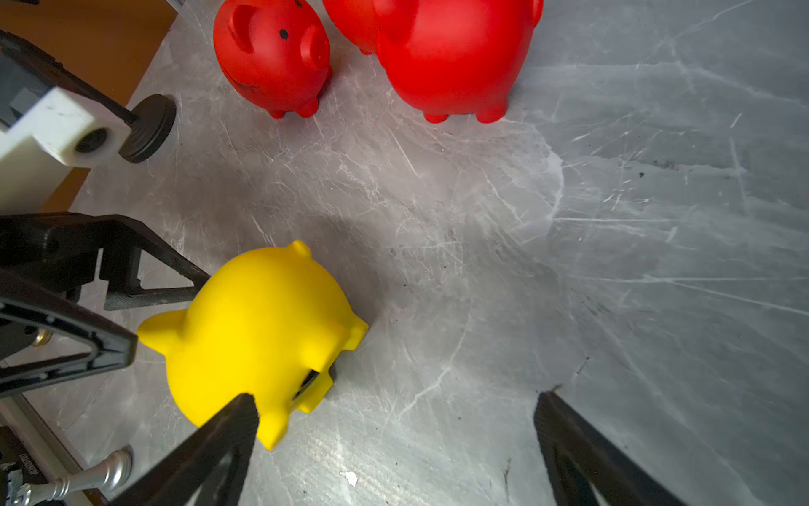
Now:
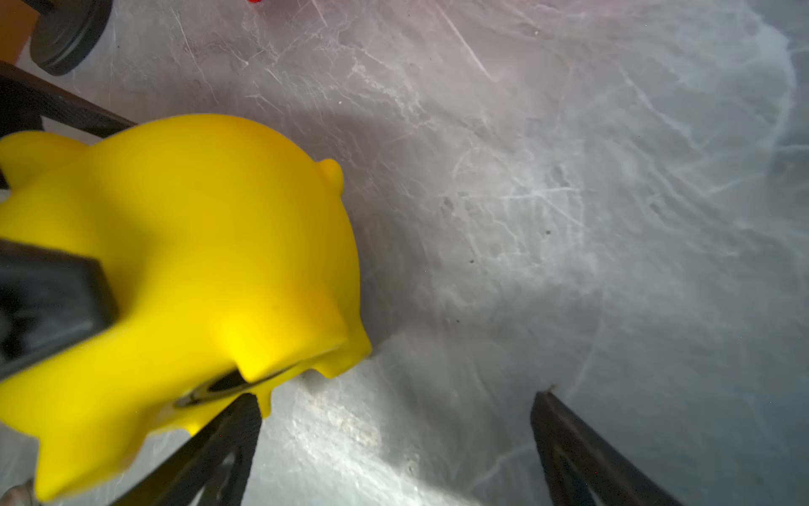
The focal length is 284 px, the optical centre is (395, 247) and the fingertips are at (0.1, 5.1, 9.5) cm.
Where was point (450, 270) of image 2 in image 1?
[393, 291]
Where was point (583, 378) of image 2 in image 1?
[459, 346]
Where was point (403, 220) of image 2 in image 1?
[367, 262]
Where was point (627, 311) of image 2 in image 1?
[481, 309]
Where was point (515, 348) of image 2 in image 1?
[426, 333]
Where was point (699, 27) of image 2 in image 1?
[522, 151]
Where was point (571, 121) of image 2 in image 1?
[458, 202]
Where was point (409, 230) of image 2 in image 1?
[371, 268]
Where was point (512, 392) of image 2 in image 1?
[424, 358]
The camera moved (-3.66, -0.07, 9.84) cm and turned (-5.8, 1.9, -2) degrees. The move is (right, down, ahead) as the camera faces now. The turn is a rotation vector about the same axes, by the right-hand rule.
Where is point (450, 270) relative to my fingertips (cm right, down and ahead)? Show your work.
Same point in image 1: (393, 291)
Lens distortion: small
With the camera's turn undone = (393, 291) rotated by (5.8, -1.9, 2) degrees = (383, 262)
Disparity in x = 383 - 450 = -67 px
Pixels from centre = 383 - 395 = -12 px
Depth = (focal length · move right - pixels from centre · move ahead) / disparity = (284 · (-3.66) - (-12) · 9.84) / (-67) = (-1039.44 - (-118.08)) / (-67) = -921.36 / (-67) = 13.8 cm
Right of the camera = (x - centre x) · depth / focal length = (450 - 395) · 13.8 / 284 = 2.7 cm
Down from the camera = (y - centre y) · depth / focal length = (270 - 247) · 13.8 / 284 = 1.1 cm
From the fingertips = (right, down, depth) - fingertips = (2.7, 1.1, 13.8) - (0.1, 5.1, 9.5) = (2.6, -4.0, 4.3) cm
Would the fingertips close on that exact spot? no
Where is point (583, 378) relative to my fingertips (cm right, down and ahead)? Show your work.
Same point in image 1: (459, 346)
Lens distortion: small
With the camera's turn undone = (459, 346) rotated by (5.8, -1.9, 2) degrees = (445, 316)
Disparity in x = 445 - 583 = -138 px
Pixels from centre = 445 - 395 = 50 px
Depth = (focal length · move right - pixels from centre · move ahead) / disparity = (284 · (-3.66) - 50 · 9.84) / (-138) = (-1039.44 - 492) / (-138) = -1531.44 / (-138) = 11.1 cm
Right of the camera ≈ 7.4 cm
Down from the camera ≈ 4.8 cm
From the fingertips = (right, down, depth) - fingertips = (7.4, 4.8, 11.1) - (0.1, 5.1, 9.5) = (7.3, -0.3, 1.6) cm
Would the fingertips close on that exact spot? no
